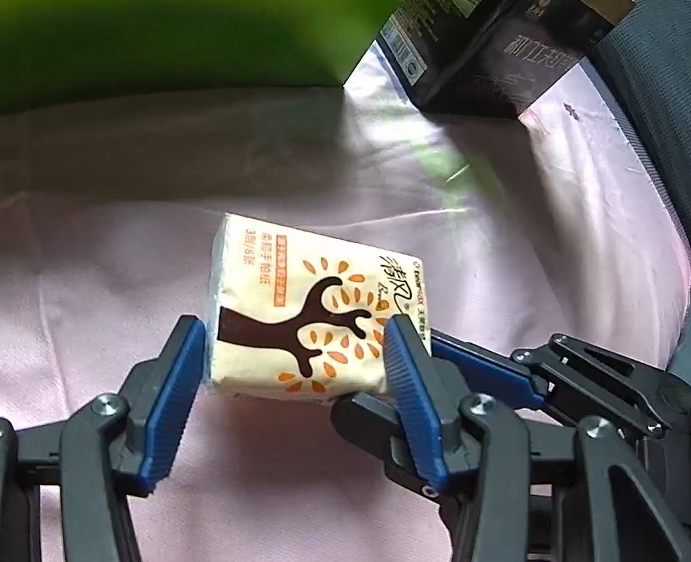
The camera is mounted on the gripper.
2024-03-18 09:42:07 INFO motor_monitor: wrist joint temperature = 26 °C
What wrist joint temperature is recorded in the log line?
The recorded wrist joint temperature is 26 °C.
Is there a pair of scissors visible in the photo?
No, there is not.
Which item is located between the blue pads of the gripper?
The tissue pack.
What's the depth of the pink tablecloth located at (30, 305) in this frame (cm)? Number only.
11.2
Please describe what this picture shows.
The picture shows a gripper with blue pads around a small tissue pack printed with a tree, above a pale pink cloth, with a dark box and a green object in the background.
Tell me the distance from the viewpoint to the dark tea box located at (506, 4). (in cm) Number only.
16.9
